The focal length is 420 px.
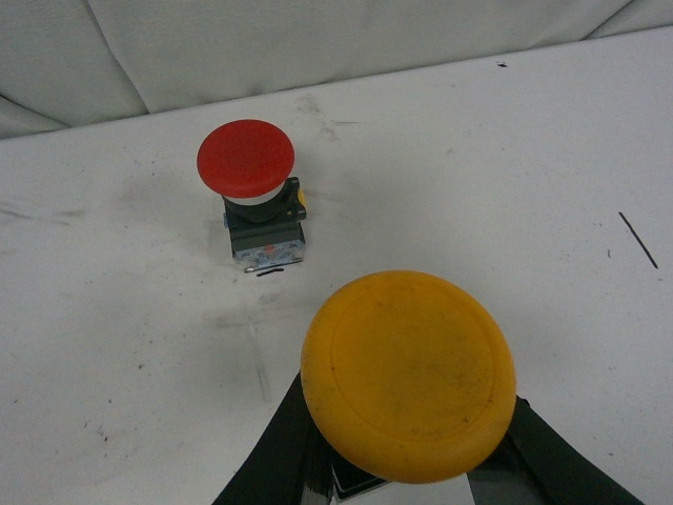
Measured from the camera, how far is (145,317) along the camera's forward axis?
8.29 inches

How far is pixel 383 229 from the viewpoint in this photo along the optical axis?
9.29 inches

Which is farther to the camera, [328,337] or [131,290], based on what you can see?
[131,290]

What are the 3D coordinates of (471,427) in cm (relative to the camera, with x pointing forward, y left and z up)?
(6.3, -2.0, -2.6)

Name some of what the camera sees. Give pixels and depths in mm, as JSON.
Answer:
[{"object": "yellow button", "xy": [407, 374], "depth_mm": 67}]

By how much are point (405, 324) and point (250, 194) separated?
108 mm

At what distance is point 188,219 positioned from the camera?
23.7 centimetres

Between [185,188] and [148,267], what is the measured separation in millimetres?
53

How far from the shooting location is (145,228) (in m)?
0.234

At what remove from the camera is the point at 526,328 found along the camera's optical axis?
0.211m

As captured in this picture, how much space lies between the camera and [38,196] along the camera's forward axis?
0.801ft

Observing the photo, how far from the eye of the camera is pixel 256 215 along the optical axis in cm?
18.2

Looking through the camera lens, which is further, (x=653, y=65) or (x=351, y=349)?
(x=653, y=65)

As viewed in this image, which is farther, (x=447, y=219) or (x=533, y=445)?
(x=447, y=219)

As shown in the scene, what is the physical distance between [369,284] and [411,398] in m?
0.021

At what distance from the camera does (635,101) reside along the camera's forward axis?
288 mm

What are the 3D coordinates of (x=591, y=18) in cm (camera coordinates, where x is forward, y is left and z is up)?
(29.2, -17.9, 16.9)

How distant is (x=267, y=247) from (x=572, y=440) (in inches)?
6.53
